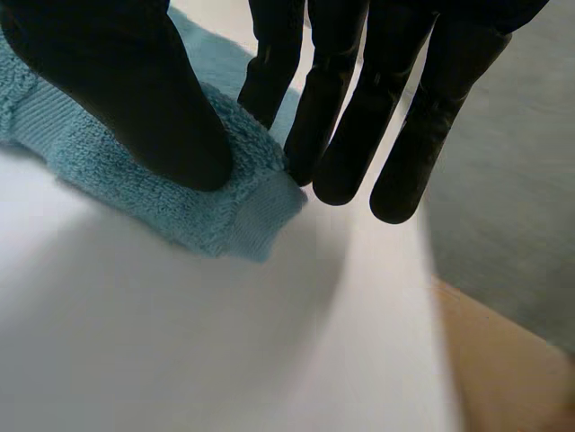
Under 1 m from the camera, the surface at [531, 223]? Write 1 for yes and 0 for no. 1
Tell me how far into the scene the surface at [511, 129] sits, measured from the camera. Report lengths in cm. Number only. 58.6
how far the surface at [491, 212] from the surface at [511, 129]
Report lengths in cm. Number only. 16.7
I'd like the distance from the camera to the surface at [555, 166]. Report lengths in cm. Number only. 60.1
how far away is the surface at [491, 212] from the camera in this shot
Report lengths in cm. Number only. 67.6
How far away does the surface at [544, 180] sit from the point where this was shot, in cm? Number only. 61.8
